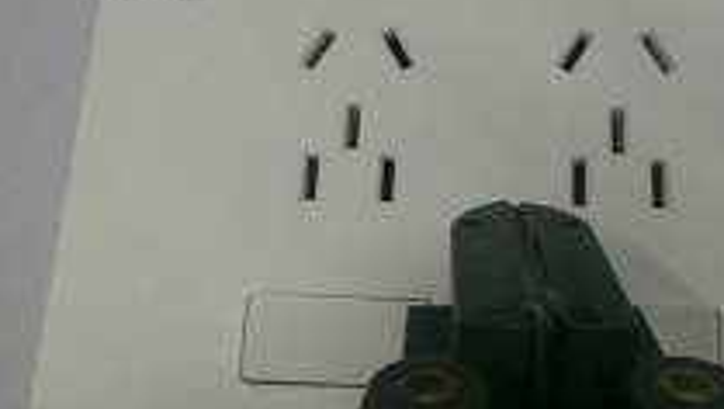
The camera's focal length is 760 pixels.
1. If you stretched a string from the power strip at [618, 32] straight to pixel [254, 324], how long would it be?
Around 7.8 cm
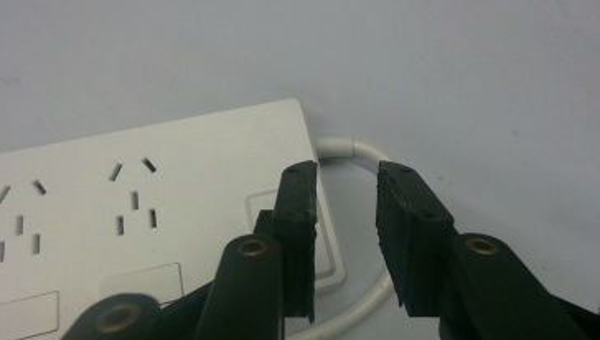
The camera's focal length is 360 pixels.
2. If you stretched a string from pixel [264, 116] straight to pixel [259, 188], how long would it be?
Around 3.4 cm
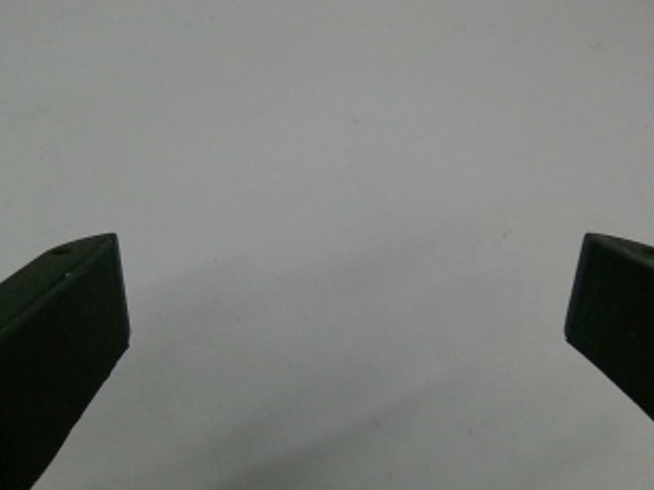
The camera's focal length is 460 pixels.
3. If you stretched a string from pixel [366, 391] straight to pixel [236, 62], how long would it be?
Around 14.0 cm
